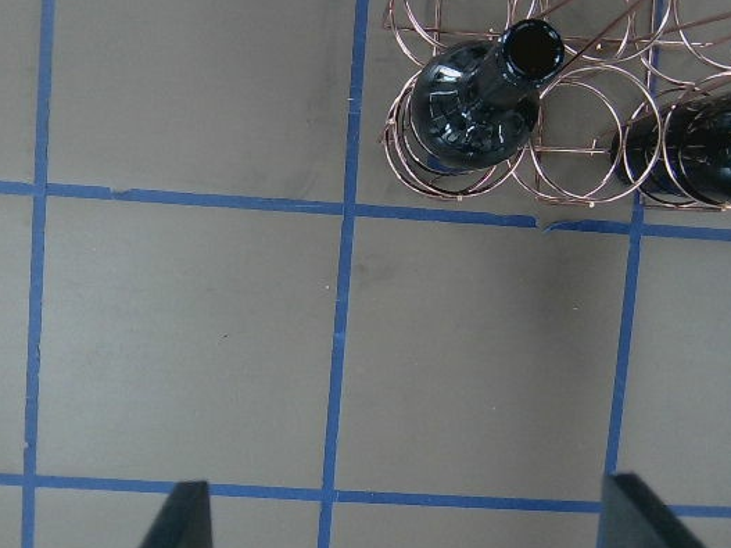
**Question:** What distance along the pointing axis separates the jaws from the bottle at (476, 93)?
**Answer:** 17.3 cm

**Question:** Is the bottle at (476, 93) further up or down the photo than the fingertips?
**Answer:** up

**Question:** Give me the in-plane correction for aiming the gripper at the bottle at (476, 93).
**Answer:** 4.9 cm to the right; 12.3 cm up

